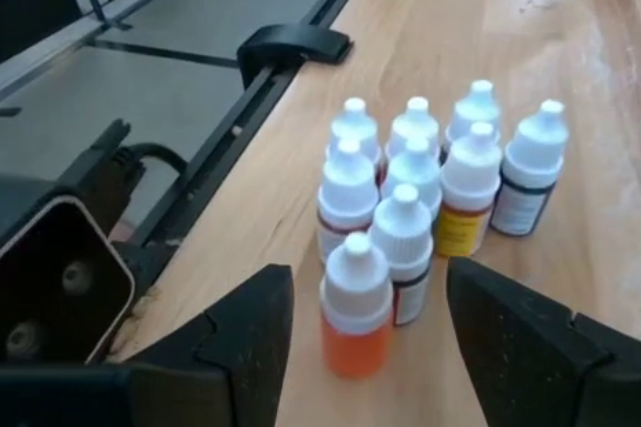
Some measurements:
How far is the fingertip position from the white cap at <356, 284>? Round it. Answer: 1 centimetre
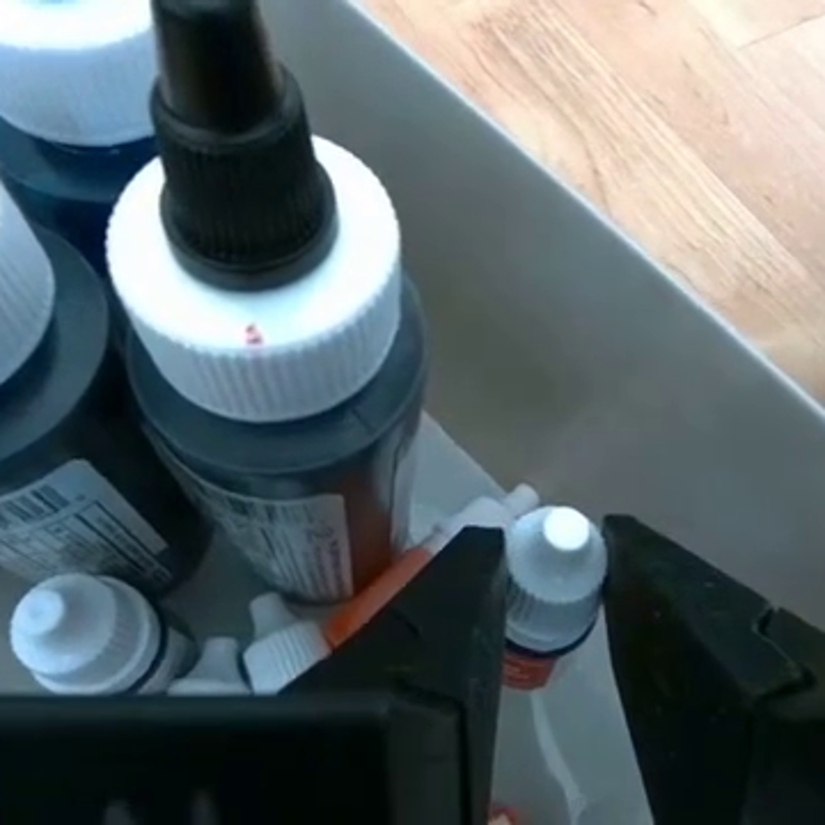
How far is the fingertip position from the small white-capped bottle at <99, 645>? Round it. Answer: 7 centimetres
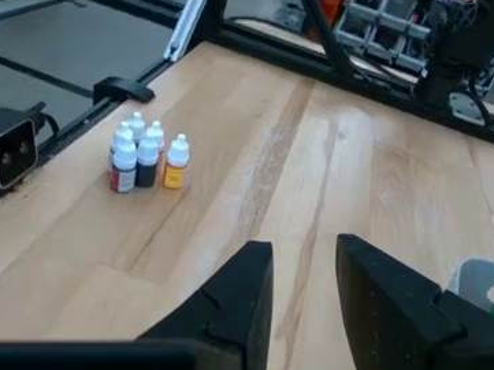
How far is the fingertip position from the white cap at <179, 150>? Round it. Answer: 27 centimetres
